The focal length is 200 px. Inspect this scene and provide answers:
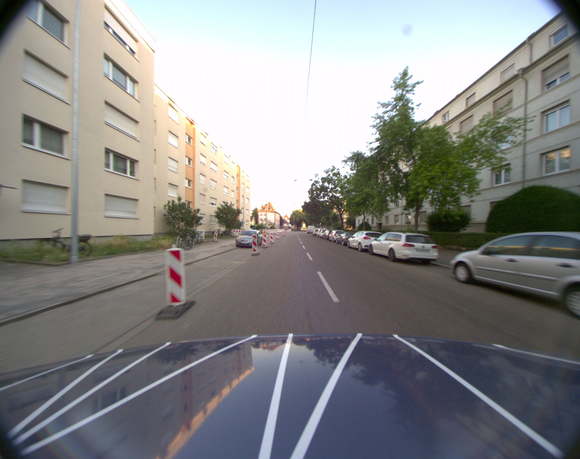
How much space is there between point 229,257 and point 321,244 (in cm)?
1046

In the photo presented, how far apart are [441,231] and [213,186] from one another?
29.9 meters

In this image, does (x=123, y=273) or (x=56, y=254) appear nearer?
(x=123, y=273)

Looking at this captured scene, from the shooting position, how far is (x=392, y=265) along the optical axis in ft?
30.4

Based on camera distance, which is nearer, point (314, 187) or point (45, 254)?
point (45, 254)

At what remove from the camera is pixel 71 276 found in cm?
657

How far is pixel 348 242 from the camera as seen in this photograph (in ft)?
55.6

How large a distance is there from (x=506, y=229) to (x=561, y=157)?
30.2 ft

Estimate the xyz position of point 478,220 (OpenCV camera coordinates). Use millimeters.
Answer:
(18077, -1054, 19641)

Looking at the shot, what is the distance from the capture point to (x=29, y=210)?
897 cm

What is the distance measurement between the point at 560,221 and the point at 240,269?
15.1 metres

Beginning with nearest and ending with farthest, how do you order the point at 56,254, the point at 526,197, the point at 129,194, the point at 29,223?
1. the point at 56,254
2. the point at 29,223
3. the point at 526,197
4. the point at 129,194

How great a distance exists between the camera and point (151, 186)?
15.7 metres

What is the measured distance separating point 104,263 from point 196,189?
19666 millimetres

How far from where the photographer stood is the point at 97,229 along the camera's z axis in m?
11.7

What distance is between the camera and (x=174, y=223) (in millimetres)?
20598

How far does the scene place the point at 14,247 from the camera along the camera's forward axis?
8.06m

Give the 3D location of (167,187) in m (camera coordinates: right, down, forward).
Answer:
(-12.90, -4.60, 21.19)

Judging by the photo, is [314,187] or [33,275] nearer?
[33,275]

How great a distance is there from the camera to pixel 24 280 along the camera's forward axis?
20.1 ft

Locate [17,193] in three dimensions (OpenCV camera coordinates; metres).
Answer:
(-11.33, -1.59, 8.43)

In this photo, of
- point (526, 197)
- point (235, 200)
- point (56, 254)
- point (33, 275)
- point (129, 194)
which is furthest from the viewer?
point (235, 200)

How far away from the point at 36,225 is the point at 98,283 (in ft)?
22.5
